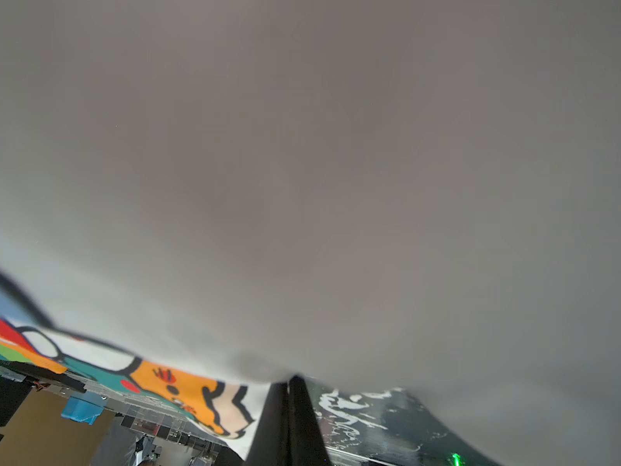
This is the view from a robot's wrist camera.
**What's the range from the camera to the point at (x=302, y=360)? Round it. Spell it out.**
Four inches

**the point at (x=313, y=405) or the point at (x=255, y=366) nearer to camera**
The point at (x=313, y=405)

**Measure how far the point at (x=255, y=366) and the point at (x=323, y=409) are from each other. Round it. Spell it out.**
Two inches

**How much distance separates the camera from the point at (x=331, y=376)? Round it. Spell it out.**
Four inches

**The point at (x=233, y=369) is how far from the camera? Round it. Spell it out.**
Four inches

